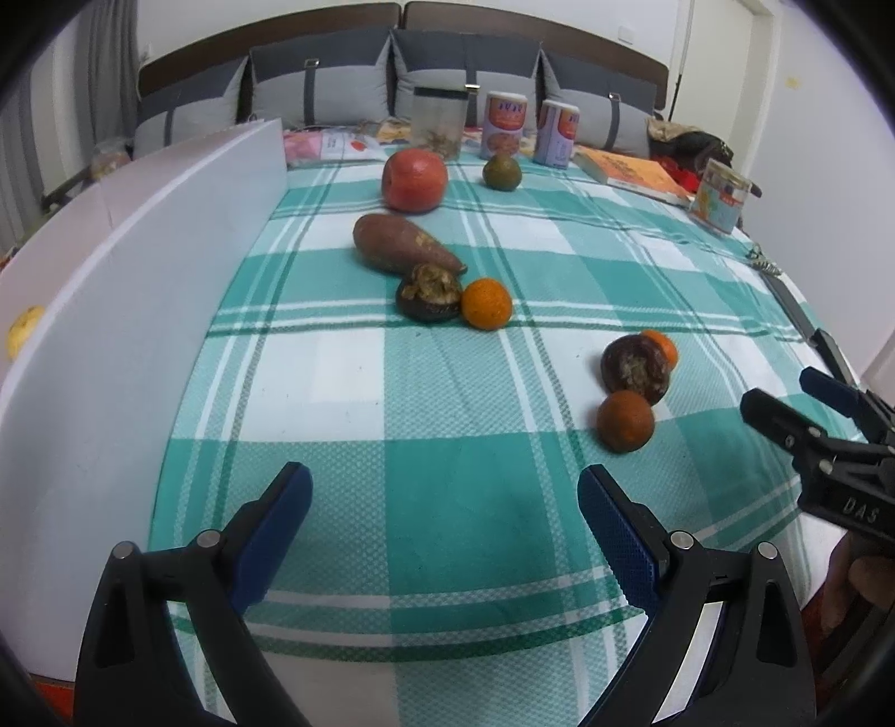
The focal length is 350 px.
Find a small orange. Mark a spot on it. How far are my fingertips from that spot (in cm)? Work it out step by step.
Where the fingertips would meet: pixel (443, 460), depth ≈ 13.1 cm
Small orange: pixel (486, 303), depth ≈ 19.8 cm
Ahead = object depth − fingertip depth = 19.8 − 13.1 = 6.7 cm
Right of the fingertips ≈ 2.5 cm
Down from the fingertips ≈ -7.3 cm
Straight-line distance = √(ahead² + right² + down²) = √(6.7² + 2.5² + (-7.3)²) = 10.2 cm
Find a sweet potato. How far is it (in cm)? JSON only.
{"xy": [390, 243], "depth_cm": 22.4}
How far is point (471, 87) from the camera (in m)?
0.943
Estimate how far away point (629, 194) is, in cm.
45.8
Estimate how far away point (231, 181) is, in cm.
20.4
